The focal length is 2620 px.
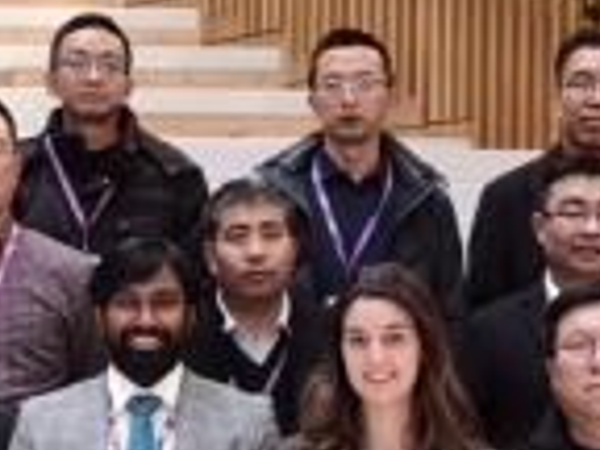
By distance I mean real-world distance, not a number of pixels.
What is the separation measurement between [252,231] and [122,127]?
3.00 feet

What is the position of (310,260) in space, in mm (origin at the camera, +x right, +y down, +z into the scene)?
(18, 66, 4868)

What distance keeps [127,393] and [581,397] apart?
2.17ft

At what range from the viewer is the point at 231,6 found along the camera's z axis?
10.9m

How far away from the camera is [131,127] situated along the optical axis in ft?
16.6

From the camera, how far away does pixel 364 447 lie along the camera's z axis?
380 cm

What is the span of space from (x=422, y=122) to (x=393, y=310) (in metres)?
6.49

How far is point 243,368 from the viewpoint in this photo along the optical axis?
14.1 ft

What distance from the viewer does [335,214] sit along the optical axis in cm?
494

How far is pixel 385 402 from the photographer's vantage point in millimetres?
3768

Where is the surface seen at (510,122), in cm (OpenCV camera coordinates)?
(78, -38, 990)

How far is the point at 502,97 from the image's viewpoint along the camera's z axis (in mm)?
9930

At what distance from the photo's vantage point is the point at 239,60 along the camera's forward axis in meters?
10.4

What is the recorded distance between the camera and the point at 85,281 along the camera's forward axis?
14.5ft

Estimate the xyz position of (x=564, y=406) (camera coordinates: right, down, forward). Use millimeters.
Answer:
(385, 266, 3886)
